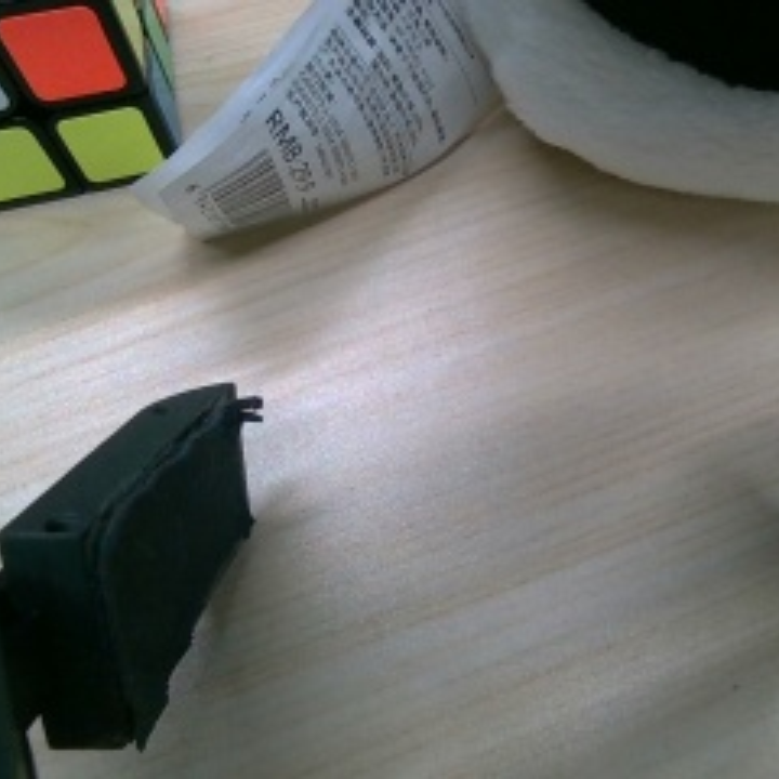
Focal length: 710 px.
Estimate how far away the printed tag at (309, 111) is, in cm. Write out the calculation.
Real size ≈ 2.9 cm
Opposite edges: (264, 66), (384, 186)
Size in the image = √((384 − 264)² + (186 − 66)²) = 170 px
Distance from the camera = focal length × real size / size in the image = 710 × 2.9 / 170 = 12.1 cm
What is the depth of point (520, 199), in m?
0.135
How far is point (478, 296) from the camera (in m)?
0.124
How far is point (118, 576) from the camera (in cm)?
6.3
